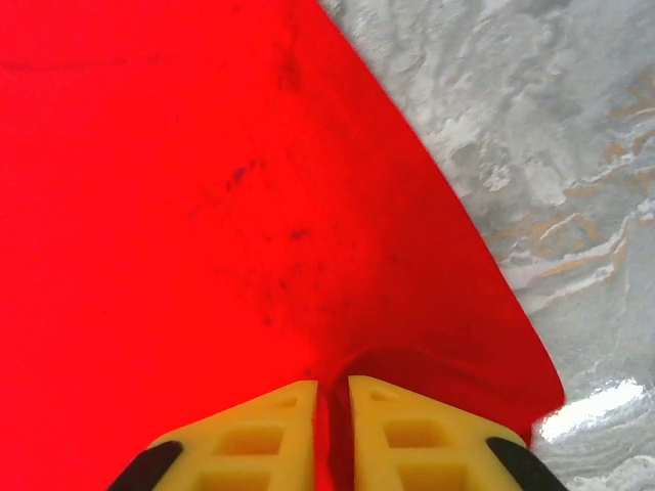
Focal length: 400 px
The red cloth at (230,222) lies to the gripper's left.
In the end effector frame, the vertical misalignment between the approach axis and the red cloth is 10 mm up.
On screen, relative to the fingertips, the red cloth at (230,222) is higher.
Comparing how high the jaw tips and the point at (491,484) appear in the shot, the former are higher.
